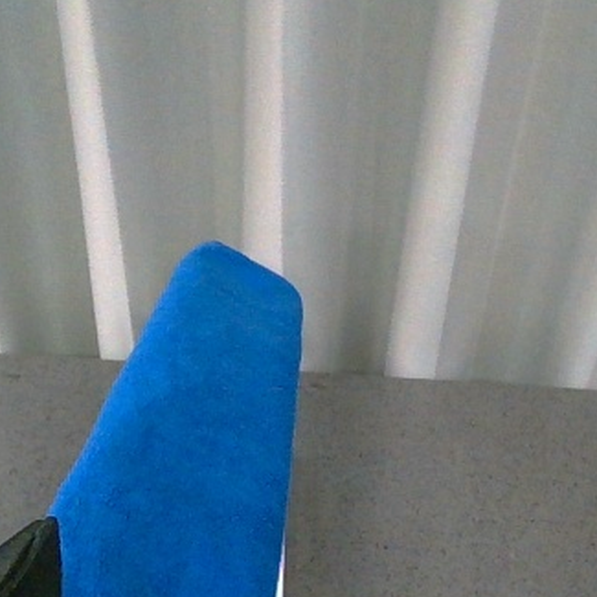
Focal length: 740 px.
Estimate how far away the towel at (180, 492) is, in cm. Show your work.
True size ≈ 10.1 cm
Edge pixels: (61, 486), (286, 499)
Size in pixels = sqrt((286 - 61)^2 + (499 - 486)^2) = 225 px
Depth = focal length * true size / size in pixels = 740 * 10.1 / 225 = 33.2 cm
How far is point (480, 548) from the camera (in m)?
0.489
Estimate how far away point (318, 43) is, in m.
0.541
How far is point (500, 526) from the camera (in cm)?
50.9
